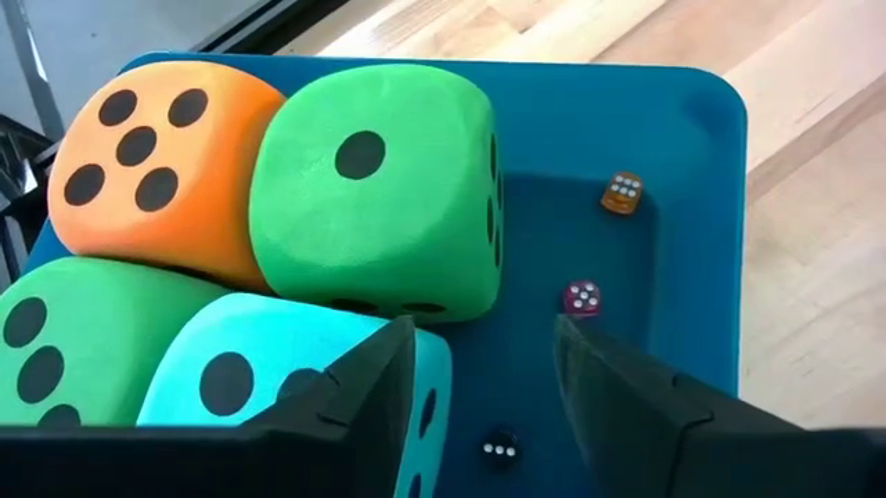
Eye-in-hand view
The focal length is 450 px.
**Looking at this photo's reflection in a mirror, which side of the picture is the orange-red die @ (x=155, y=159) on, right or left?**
right

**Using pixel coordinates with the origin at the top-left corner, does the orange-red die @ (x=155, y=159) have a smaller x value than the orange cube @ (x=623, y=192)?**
yes

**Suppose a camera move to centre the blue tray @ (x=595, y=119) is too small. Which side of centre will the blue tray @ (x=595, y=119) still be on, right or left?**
right

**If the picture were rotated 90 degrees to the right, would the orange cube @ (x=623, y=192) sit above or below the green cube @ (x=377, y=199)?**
below

